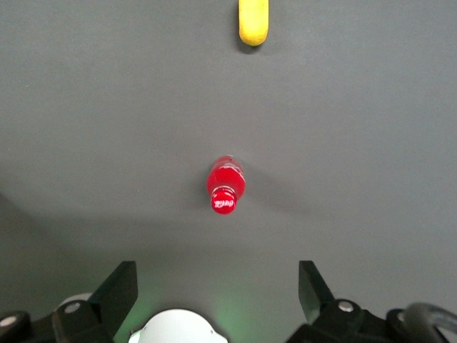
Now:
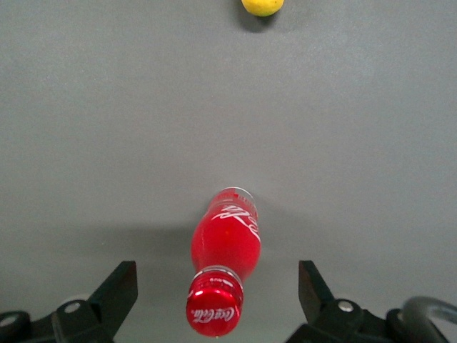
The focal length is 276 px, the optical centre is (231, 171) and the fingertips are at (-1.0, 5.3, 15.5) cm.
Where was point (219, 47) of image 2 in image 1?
[223, 62]
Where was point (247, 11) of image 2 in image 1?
[242, 41]
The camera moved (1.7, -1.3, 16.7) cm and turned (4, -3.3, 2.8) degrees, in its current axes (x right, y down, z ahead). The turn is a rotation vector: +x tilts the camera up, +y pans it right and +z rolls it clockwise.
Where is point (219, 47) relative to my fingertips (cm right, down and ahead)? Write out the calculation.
In image 1: (223, 62)
Lens distortion: small
Without the rotation = (223, 62) rotated by (-4, 3.3, -2.8) degrees = (234, 84)
Disparity in y = 84 - 47 = 37 px
Pixels from centre = 84 - 171 = -87 px
Depth = (focal length * move down - pixels from centre * move ahead) / disparity = (276 * (-1.3) - (-87) * 16.7) / 37 = (-358.8 - (-1452.9)) / 37 = 1094.1 / 37 = 29.6 cm
Right of the camera = (x - centre x) * depth / focal length = (219 - 231) * 29.6 / 276 = -1.3 cm
Down from the camera = (y - centre y) * depth / focal length = (47 - 171) * 29.6 / 276 = -13.3 cm
From the fingertips = (right, down, depth) - fingertips = (-1.3, -13.3, 29.6) - (-1.0, 5.3, 15.5) = (-0.3, -18.6, 14.1) cm
Would the fingertips close on that exact spot? no
